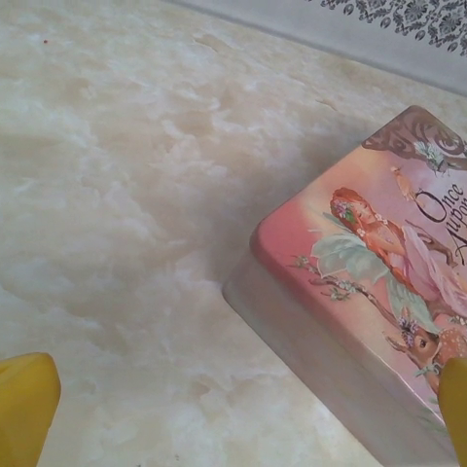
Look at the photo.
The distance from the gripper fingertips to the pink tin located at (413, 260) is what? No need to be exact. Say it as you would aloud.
Nineteen centimetres.
